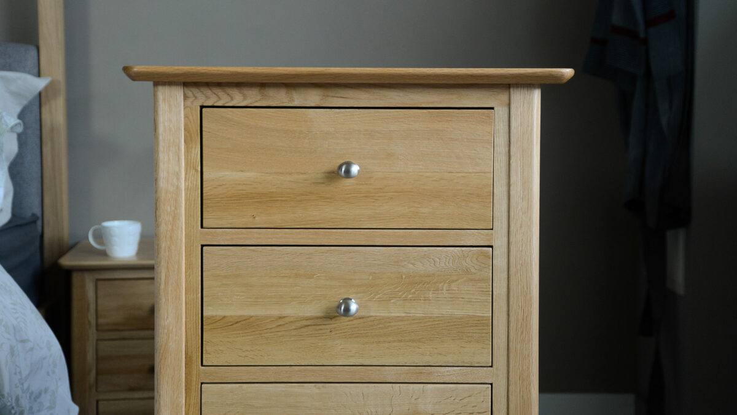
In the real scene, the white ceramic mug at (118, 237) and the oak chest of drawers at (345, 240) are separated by 0.85 m, point to point.
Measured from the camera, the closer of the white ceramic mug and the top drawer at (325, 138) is the top drawer.
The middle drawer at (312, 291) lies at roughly 1.23 m from the camera.
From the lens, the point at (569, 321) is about 2.25 m away.
